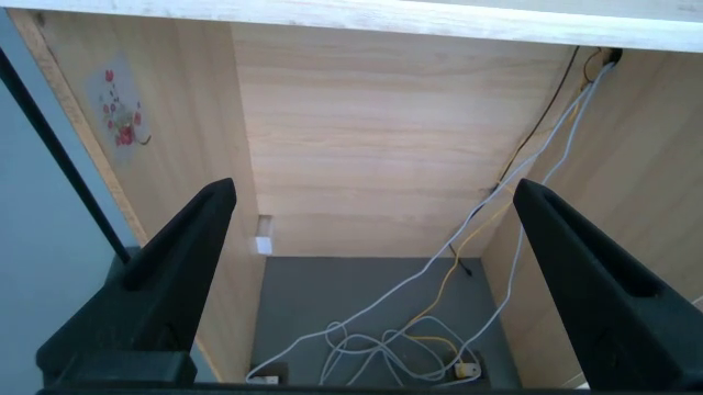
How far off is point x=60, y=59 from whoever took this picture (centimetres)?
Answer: 25.1
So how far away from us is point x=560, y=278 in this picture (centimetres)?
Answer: 10.9
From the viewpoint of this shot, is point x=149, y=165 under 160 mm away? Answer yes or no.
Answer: No.
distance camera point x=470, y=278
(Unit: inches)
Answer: 46.6
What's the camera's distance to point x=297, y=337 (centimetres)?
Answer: 102.7
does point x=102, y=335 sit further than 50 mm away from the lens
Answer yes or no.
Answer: Yes.
